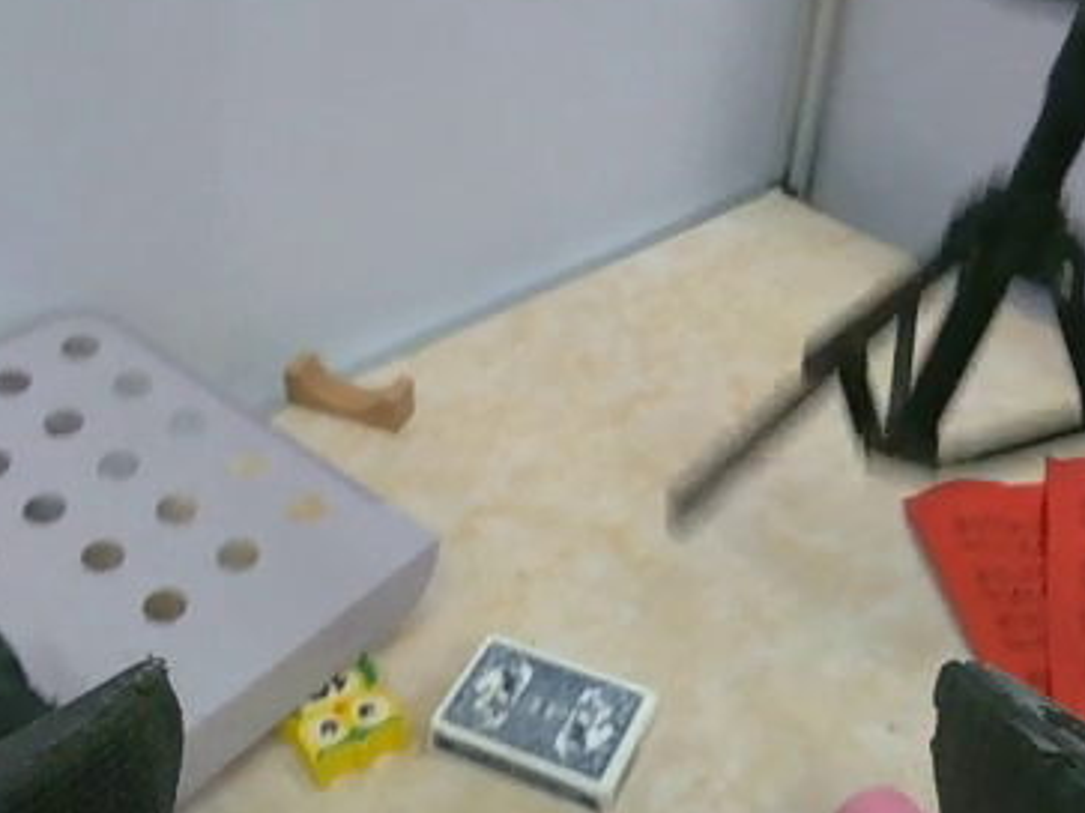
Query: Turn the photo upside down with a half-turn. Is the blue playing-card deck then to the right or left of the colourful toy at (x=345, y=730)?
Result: Left
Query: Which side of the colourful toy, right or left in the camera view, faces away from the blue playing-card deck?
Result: Left
